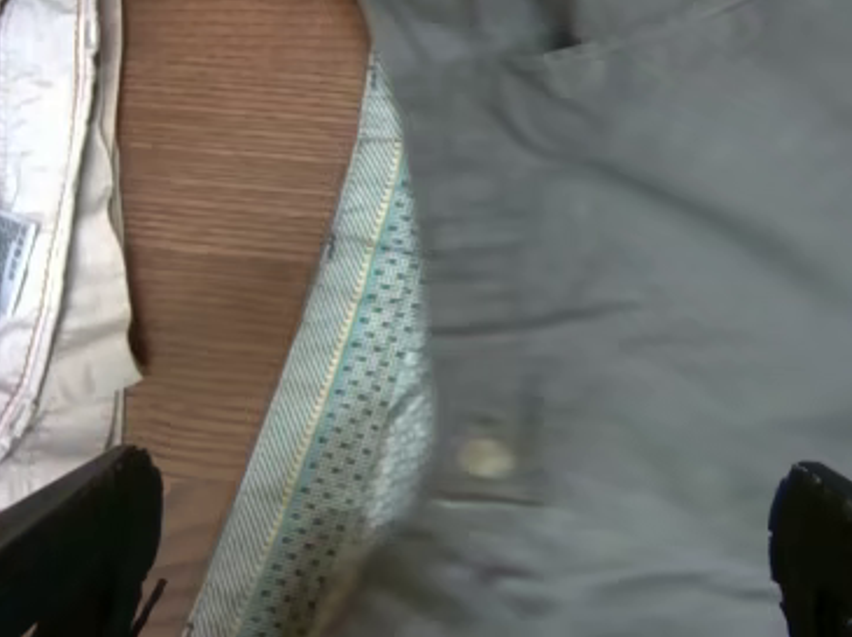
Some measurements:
finger-to-grey cloth at (x=808, y=117) gap: 0.29 m
